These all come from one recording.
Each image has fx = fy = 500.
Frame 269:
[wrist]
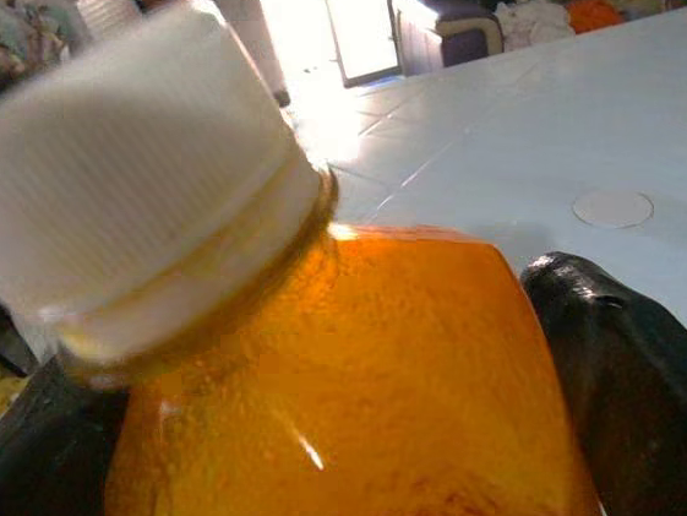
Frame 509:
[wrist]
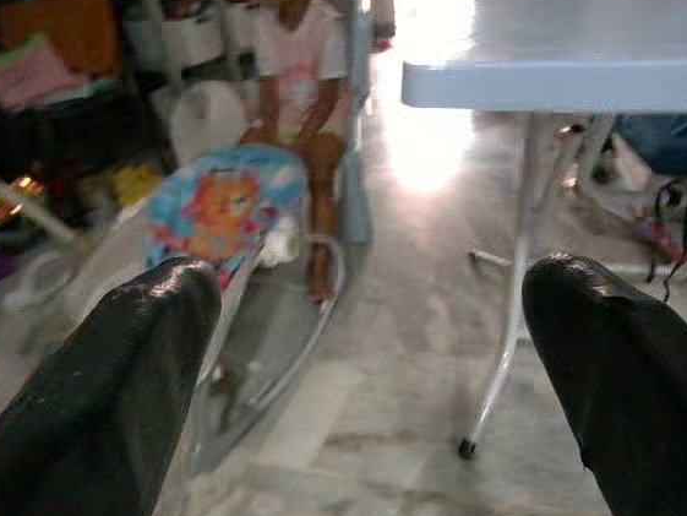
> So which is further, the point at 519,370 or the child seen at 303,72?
The child seen at 303,72.
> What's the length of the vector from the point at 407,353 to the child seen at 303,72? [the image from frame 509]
745 mm.
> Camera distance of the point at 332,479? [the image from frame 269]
62 mm.
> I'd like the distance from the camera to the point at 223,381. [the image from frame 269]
66 mm.
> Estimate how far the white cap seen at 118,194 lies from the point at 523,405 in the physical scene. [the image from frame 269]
63 mm.
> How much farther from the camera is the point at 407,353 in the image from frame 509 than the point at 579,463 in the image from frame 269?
1029 mm.
